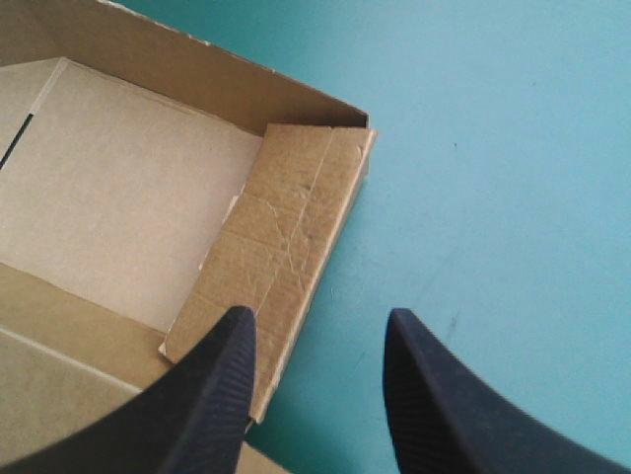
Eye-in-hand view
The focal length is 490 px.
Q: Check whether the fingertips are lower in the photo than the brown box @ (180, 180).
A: yes
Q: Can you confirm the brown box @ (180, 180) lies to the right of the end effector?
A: no
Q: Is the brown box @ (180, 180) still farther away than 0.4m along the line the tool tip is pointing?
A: no
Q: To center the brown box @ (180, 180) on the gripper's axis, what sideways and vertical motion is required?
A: left 0.109m, down 0.040m
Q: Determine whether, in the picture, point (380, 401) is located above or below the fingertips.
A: below
